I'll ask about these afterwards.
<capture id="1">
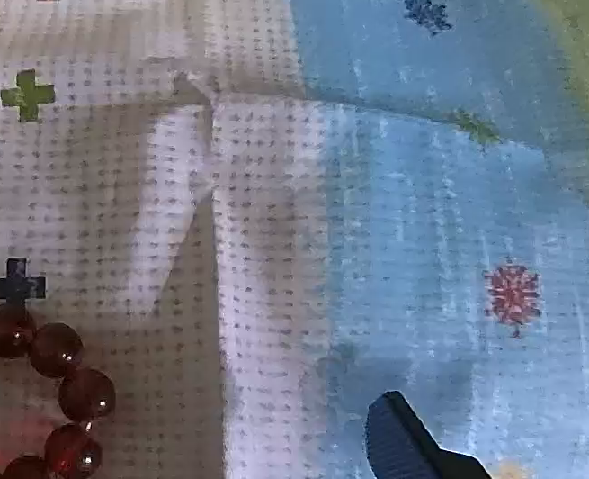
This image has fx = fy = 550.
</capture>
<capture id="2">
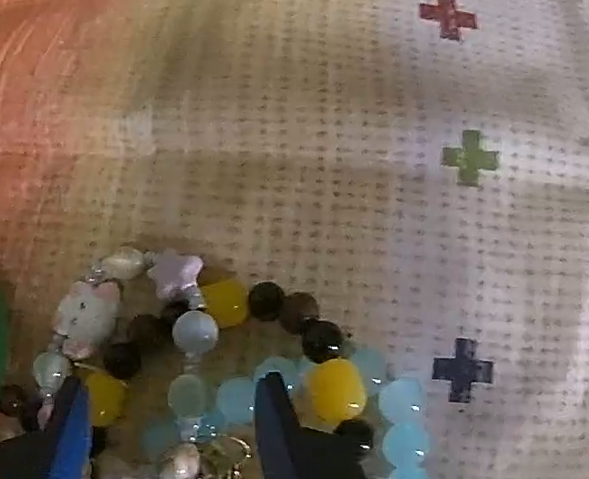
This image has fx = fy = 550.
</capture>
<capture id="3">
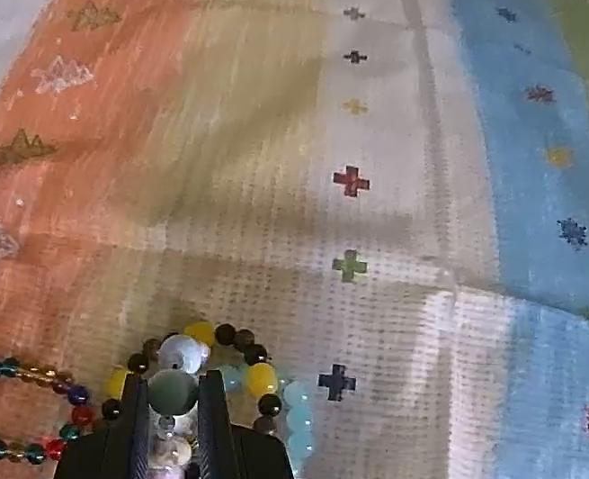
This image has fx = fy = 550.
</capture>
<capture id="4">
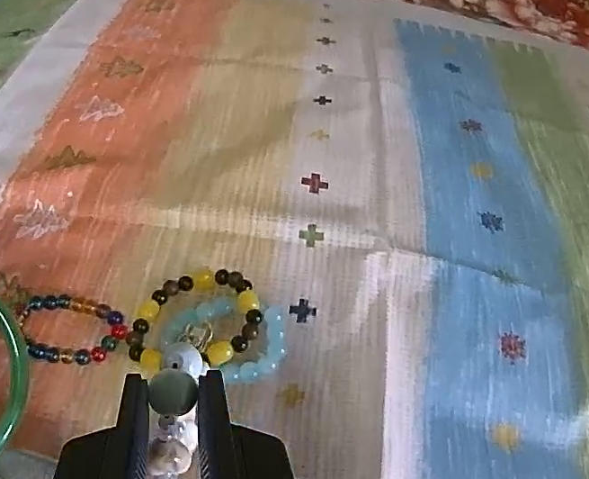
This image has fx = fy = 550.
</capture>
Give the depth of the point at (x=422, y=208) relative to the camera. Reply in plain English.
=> The point at (x=422, y=208) is at a depth of 411mm.
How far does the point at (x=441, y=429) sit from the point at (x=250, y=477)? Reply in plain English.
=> A string stretched from the point at (x=250, y=477) to the point at (x=441, y=429) would measure 242mm.
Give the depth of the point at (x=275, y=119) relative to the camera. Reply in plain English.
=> The z-distance from the camera to the point at (x=275, y=119) is 463mm.
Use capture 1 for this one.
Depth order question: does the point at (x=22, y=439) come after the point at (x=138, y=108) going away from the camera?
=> No
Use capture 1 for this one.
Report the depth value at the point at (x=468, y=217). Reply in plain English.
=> The point at (x=468, y=217) is at a depth of 163mm.
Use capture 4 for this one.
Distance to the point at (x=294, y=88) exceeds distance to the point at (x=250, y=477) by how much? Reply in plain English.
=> Depth-wise, the point at (x=294, y=88) exceeds the point at (x=250, y=477) by 414mm.
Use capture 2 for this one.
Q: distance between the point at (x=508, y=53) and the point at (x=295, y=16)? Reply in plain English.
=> In the real scene, the point at (x=508, y=53) and the point at (x=295, y=16) are separated by 71mm, point to point.
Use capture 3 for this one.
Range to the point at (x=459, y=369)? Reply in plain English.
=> The point at (x=459, y=369) has a depth from the camera of 247mm.
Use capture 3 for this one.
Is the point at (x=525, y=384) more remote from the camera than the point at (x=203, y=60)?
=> No
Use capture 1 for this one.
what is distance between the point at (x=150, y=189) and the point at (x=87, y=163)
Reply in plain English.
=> As the crow flies, the point at (x=150, y=189) to the point at (x=87, y=163) is 20mm.
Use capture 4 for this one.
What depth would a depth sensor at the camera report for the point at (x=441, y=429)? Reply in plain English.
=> The point at (x=441, y=429) appears at a camera distance of 297mm.
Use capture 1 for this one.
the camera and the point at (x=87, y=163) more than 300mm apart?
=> No
